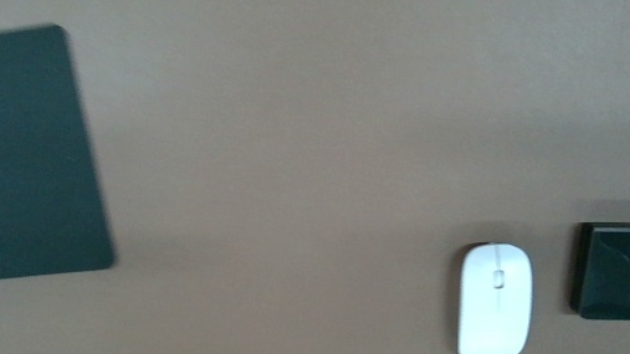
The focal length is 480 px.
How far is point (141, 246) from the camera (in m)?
0.43
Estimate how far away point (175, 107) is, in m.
0.39
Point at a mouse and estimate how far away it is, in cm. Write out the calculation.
Pixel: (495, 314)
Endpoints: (459, 301), (531, 305)
Apparent size = √((531 − 459)² + (305 − 301)²) = 72 px
Real size ≈ 6.0 cm
Distance from the camera = focal length × real size / apparent size = 480 × 6.0 / 72 = 40.0 cm
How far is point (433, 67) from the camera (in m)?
0.38
